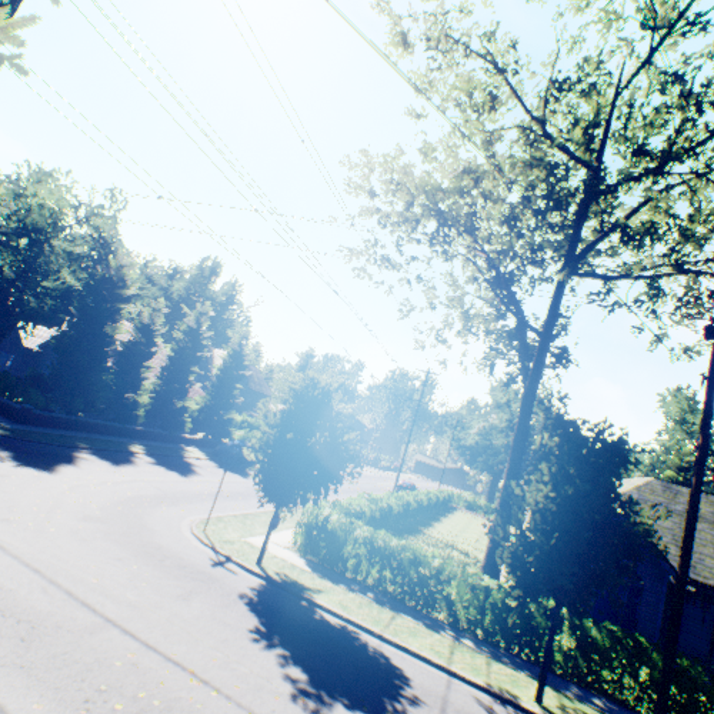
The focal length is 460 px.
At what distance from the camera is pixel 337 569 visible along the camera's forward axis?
16.2 meters

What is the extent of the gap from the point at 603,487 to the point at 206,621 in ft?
32.2

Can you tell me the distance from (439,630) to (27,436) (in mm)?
18745

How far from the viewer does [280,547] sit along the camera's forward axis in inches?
658

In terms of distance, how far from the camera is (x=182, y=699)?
7223mm

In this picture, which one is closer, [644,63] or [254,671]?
[254,671]

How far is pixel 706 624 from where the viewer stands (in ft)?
70.1

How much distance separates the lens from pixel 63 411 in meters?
30.9

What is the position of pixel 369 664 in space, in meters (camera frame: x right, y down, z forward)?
(0.22, 6.82, 10.60)

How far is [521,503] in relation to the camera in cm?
1221

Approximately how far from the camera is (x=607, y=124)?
14.7 meters

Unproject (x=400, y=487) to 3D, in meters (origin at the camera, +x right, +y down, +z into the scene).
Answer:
(5.04, 15.61, 56.51)

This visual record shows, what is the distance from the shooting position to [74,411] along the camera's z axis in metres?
24.5

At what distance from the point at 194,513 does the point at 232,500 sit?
14.7 feet

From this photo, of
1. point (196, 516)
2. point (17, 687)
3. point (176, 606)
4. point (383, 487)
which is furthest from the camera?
point (383, 487)

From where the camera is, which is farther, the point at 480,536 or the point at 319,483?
the point at 480,536

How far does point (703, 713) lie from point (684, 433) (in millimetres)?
64305

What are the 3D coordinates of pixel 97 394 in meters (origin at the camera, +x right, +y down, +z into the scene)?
(-14.95, 2.11, 25.65)

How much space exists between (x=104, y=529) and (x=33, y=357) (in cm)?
3106

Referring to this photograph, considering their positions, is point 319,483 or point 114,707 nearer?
point 114,707

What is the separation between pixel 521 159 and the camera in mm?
16180

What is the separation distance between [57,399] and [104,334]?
14.3 ft

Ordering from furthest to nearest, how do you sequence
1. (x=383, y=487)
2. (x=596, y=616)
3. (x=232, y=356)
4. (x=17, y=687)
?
1. (x=383, y=487)
2. (x=232, y=356)
3. (x=596, y=616)
4. (x=17, y=687)
